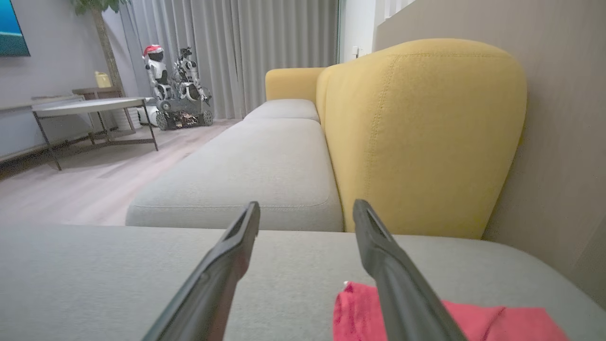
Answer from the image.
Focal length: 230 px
Query: What distance is the low table at (90,106) from the camera at?
(a) 757 mm (b) 1665 mm
Result: (b) 1665 mm
Query: Please determine whether pixel (93,61) is closer to the camera than pixel (350,24).
(a) Yes (b) No
Result: (b) No
Query: Distance between the low table at (90,106) and pixel (291,192) please
(a) 1982 mm (b) 6684 mm (c) 3640 mm (d) 1079 mm
Result: (a) 1982 mm
Query: distance from camera to pixel (256,104)?
(a) 5244 mm (b) 3533 mm (c) 2381 mm (d) 1604 mm
Result: (b) 3533 mm
Query: Let me know the depth of pixel (440,264).
(a) 513 mm (b) 329 mm
Result: (b) 329 mm
Query: Give an estimate of the distance between pixel (440,264) and pixel (256,104).
(a) 3609 mm (b) 6161 mm
Result: (a) 3609 mm
Query: What is the depth value of pixel (401,237)?
(a) 109 mm (b) 407 mm (c) 211 mm
Result: (b) 407 mm
